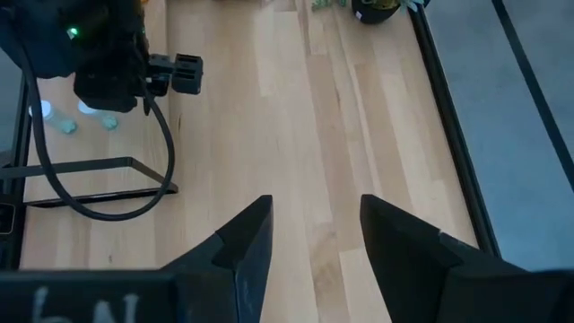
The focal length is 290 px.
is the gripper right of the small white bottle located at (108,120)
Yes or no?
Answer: Yes.
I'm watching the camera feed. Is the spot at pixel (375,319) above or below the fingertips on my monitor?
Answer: Below.
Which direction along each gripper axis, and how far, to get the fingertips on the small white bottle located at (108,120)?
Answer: Left by 11.0 inches, down by 1.6 inches, forward by 13.0 inches.
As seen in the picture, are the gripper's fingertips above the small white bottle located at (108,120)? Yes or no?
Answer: No.
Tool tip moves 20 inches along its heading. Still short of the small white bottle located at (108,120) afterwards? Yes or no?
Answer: No.
